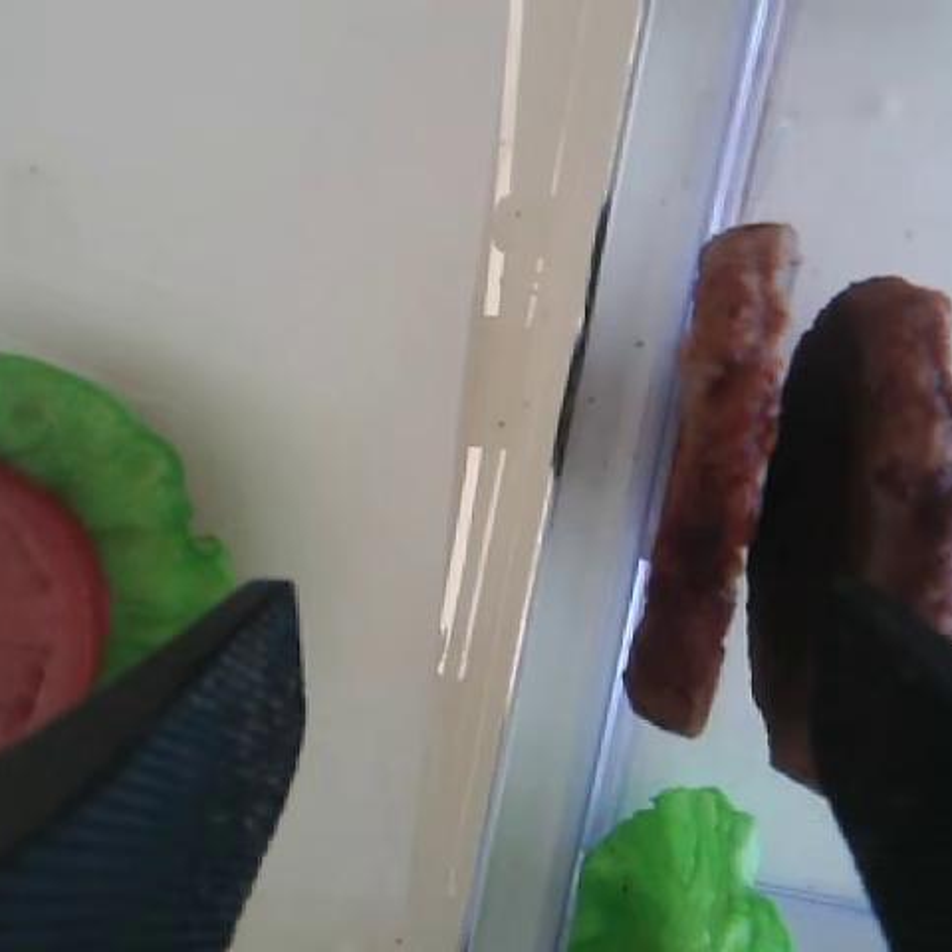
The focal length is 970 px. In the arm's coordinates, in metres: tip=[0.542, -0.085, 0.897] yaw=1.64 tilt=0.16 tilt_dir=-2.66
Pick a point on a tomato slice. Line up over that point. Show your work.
Tomato slice: at (12, 594)
Where the gripper would land: (583, 443)
Offset right in the picture ≈ -0.122 m
Offset up in the picture ≈ -0.030 m
Picture right, in the arm's axes = (cos(yaw), sin(yaw)) = (cos(1.64), sin(1.64)) = (-0.069, 0.998)
Picture up, in the arm's axes = (-sin(yaw), cos(yaw)) = (-0.998, -0.069)
Move = offset right × picture right + offset up × picture up = -0.122 × (-0.069, 0.998) + (-0.030) × (-0.998, -0.069) = (0.038, -0.120) m
New position = tip + move = (0.542, -0.085) + (0.038, -0.120) = (0.580, -0.205) m
Distance to move = √(0.038² + (-0.120)²) = 0.126 m
Lined up already (within 0.02 m)? 0.126 ≥ 0.02, so no
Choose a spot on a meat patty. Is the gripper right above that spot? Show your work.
Meat patty: at (732, 365)
Where the gripper would land: (583, 443)
Offset right in the picture ≈ 0.023 m
Offset up in the picture ≈ 0.032 m
Picture right, in the arm's axes = (cos(yaw), sin(yaw)) = (cos(1.64), sin(1.64)) = (-0.069, 0.998)
Picture up, in the arm's axes = (-sin(yaw), cos(yaw)) = (-0.998, -0.069)
Move = offset right × picture right + offset up × picture up = 0.023 × (-0.069, 0.998) + 0.032 × (-0.998, -0.069) = (-0.034, 0.021) m
New position = tip + move = (0.542, -0.085) + (-0.034, 0.021) = (0.508, -0.064) m
Distance to move = √((-0.034)² + 0.021²) = 0.040 m
Lined up (within 0.02 m)? 0.040 ≥ 0.02, so no
